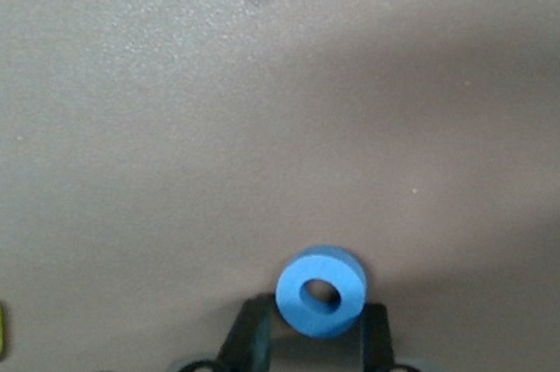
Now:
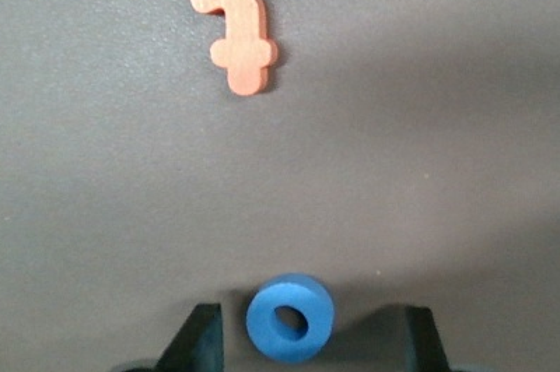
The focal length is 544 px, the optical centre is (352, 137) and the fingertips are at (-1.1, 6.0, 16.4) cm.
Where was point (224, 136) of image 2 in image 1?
[251, 43]
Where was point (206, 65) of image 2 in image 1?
out of view
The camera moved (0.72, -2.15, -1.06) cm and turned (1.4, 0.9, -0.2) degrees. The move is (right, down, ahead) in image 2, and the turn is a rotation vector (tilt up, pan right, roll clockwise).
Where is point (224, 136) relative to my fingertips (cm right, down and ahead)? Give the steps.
Match in image 1: (251, 43)
Lens distortion: small
Corrected for the turn = (251, 43) rotated by (-1.4, -0.9, 0.2) degrees = (243, 56)
Parallax in y = 56 - 136 = -80 px
Pixels from centre = 56 - 137 = -81 px
Depth = (focal length * move down - pixels from centre * move ahead) / parallax = (544 * (-2.15) - (-81) * (-1.06)) / (-80) = (-1169.6 - 85.86) / (-80) = -1255.46 / (-80) = 15.7 cm
Right of the camera = (x - centre x) * depth / focal length = (224 - 352) * 15.7 / 544 = -3.7 cm
Down from the camera = (y - centre y) * depth / focal length = (136 - 137) * 15.7 / 544 = 0.0 cm
From the fingertips = (right, down, depth) - fingertips = (-3.7, 0.0, 15.7) - (-1.1, 6.0, 16.4) = (-2.6, -6.0, -0.7) cm
If I closed now, would that point be between the fingertips? no
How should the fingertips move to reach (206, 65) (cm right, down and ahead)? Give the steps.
Match in image 1: out of view, so can't triangulate
Depth: about 15.2 cm
Right of the camera = (x - centre x) * depth / focal length = (206 - 352) * 15.2 / 544 = -4.1 cm
Down from the camera = (y - centre y) * depth / focal length = (65 - 137) * 15.2 / 544 = -2.0 cm
From the fingertips = (right, down, depth) - fingertips = (-4.1, -2.0, 15.2) - (-1.1, 6.0, 16.4) = (-3.0, -8.0, -1.2) cm
If I closed now, would that point be between the fingertips? no
